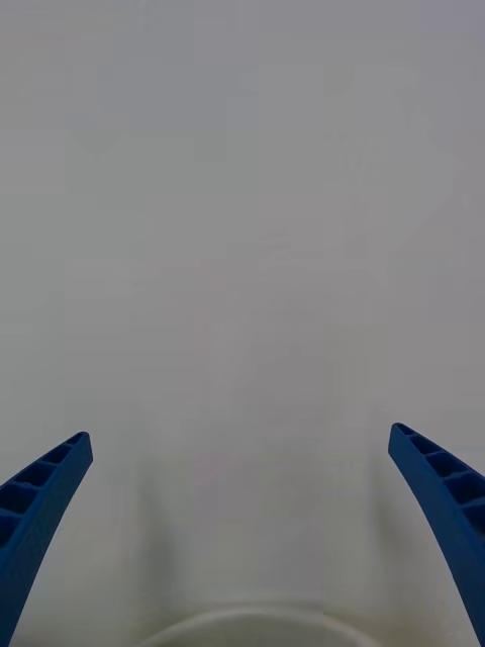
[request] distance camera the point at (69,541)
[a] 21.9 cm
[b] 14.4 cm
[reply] a
